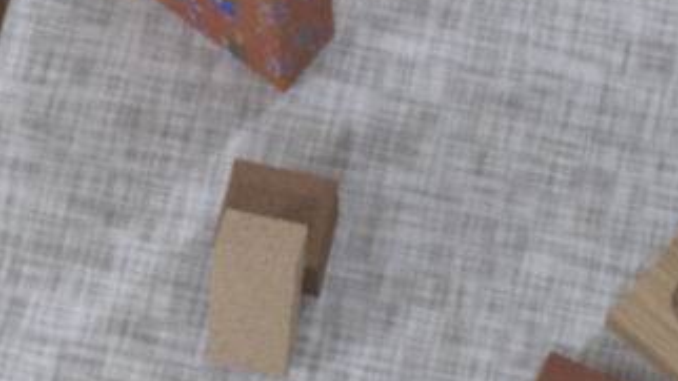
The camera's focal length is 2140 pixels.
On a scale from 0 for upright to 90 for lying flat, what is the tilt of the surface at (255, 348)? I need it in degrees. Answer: 24
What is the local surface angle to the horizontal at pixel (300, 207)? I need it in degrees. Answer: 0
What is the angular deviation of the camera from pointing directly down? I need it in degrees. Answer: 17
